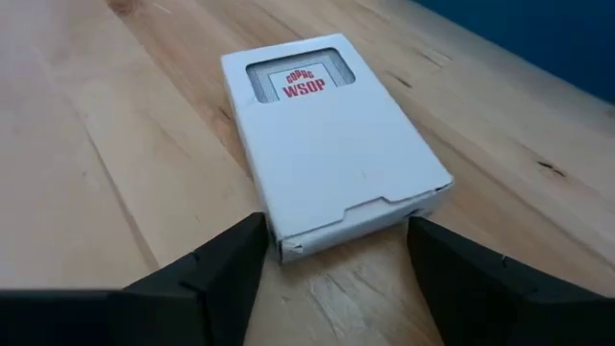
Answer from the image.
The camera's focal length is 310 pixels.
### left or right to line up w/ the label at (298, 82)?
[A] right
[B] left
[B] left

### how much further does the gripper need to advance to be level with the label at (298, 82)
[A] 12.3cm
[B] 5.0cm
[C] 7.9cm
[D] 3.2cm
[D] 3.2cm

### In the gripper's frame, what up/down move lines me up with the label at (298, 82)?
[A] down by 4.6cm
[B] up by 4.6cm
[B] up by 4.6cm

